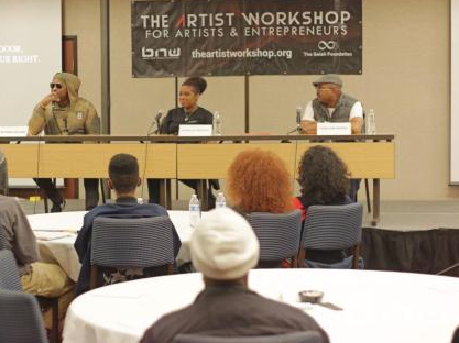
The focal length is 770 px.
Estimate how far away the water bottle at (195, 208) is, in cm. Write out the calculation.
Opposite edges: (193, 193), (195, 225)
Real span parallel to the image plane ~ 18.5 cm
Span in pixels = sqrt((195 - 193)**2 + (225 - 193)**2) = 32 px
Distance from the camera = focal length * real span / span in pixels = 770 * 18.5 / 32 = 445.2 cm
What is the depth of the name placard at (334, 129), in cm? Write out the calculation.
Opposite edges: (316, 128), (351, 128)
Real span parallel to the image plane ~ 28.7 cm
Span in pixels = 351 - 316 = 35 px
Distance from the camera = focal length * real span / span in pixels = 770 * 28.7 / 35 = 631.4 cm
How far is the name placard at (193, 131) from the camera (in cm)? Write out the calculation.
Opposite edges: (178, 130), (212, 130)
Real span parallel to the image plane ~ 29.4 cm
Span in pixels = 212 - 178 = 34 px
Distance from the camera = focal length * real span / span in pixels = 770 * 29.4 / 34 = 665.8 cm
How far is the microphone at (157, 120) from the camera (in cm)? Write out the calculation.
Opposite edges: (160, 110), (153, 134)
Real span parallel to the image plane ~ 22.2 cm
Span in pixels = sqrt((160 - 153)**2 + (134 - 110)**2) = 25 px
Distance from the camera = focal length * real span / span in pixels = 770 * 22.2 / 25 = 683.8 cm
